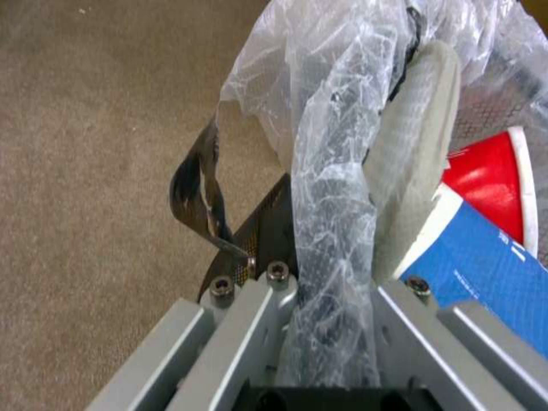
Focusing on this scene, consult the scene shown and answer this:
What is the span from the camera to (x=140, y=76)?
59.0 centimetres

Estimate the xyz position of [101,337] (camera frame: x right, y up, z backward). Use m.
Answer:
(-0.234, -0.132, -0.374)

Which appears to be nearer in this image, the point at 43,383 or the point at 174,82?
the point at 43,383

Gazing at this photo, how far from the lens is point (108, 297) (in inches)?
15.68

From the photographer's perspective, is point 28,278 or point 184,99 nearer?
point 28,278

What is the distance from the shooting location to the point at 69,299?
38.1cm

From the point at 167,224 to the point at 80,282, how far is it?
13.9 centimetres

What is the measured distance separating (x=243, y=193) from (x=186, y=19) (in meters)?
0.417

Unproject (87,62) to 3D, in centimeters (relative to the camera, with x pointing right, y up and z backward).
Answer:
(-37.9, 22.1, -55.9)

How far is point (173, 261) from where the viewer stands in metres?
0.452

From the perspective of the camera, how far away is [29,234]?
1.303 feet

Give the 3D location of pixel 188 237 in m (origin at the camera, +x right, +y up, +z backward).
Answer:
(-0.148, -0.038, -0.480)

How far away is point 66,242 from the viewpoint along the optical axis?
409 millimetres

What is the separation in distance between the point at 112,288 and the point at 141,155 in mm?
195

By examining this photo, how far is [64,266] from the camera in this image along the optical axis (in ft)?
1.297

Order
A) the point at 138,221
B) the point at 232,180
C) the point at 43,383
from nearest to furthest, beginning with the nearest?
the point at 43,383
the point at 138,221
the point at 232,180

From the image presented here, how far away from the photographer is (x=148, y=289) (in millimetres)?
421

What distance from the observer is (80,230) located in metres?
0.423

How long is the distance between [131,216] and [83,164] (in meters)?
0.109

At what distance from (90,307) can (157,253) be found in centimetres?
10.6

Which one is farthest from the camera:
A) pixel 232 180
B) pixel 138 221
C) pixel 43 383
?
pixel 232 180

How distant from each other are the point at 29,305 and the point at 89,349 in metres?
0.089

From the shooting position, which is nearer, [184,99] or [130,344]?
[130,344]
